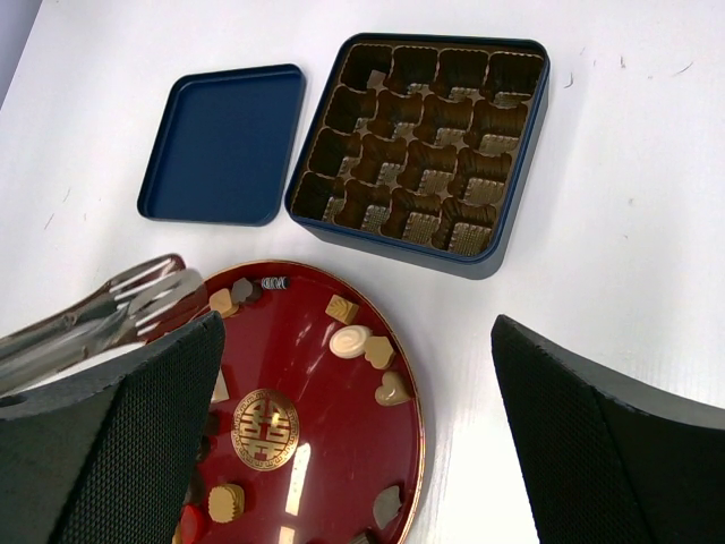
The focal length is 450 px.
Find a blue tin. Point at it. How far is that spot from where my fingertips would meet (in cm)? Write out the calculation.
Where the fingertips would meet: pixel (355, 325), depth ≈ 14.9 cm
Blue tin: pixel (411, 170), depth ≈ 39.1 cm
Forward = object depth − fingertip depth = 39.1 − 14.9 = 24.2 cm
Right of the fingertips ≈ 4.5 cm
Down from the fingertips ≈ -10.7 cm
Total distance = √(forward² + right² + down²) = √(24.2² + 4.5² + (-10.7)²) = 26.8 cm
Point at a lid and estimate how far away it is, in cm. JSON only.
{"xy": [224, 138], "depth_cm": 50.5}
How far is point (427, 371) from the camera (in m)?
0.36
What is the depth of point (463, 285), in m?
0.37
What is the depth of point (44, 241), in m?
0.57
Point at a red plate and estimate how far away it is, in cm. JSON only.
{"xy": [360, 447], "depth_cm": 36.2}
